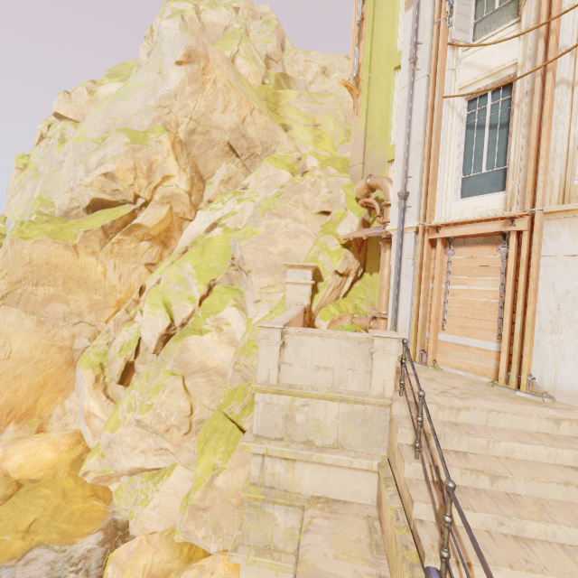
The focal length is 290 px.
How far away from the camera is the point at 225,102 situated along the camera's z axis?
16.5 metres

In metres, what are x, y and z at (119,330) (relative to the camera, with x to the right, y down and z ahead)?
(-8.49, 2.06, 14.49)

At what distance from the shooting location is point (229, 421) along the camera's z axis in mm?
10898

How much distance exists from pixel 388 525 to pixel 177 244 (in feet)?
51.3

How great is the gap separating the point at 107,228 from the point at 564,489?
58.3 ft

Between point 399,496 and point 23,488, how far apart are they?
1680 cm

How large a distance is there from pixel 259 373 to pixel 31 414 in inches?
673

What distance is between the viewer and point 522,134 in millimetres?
6051

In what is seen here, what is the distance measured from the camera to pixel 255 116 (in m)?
17.8

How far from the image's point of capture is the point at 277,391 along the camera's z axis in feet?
17.3

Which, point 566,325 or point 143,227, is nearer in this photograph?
point 566,325

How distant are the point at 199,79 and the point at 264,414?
17674 millimetres

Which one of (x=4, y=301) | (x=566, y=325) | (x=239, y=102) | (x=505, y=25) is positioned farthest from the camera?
(x=239, y=102)

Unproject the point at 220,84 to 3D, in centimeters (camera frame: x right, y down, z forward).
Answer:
(-383, -1150, 1625)

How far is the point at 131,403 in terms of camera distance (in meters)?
12.8

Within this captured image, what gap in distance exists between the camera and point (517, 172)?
610 cm

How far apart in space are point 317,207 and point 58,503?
17.5 m

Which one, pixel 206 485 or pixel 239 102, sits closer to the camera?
pixel 206 485

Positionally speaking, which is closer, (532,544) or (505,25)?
(532,544)

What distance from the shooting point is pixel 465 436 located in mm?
4270

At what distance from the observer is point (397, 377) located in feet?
20.9

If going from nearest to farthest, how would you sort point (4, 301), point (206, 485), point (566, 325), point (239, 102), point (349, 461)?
point (349, 461) → point (566, 325) → point (206, 485) → point (4, 301) → point (239, 102)

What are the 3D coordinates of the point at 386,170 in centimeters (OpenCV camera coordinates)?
(414, -507, 1234)
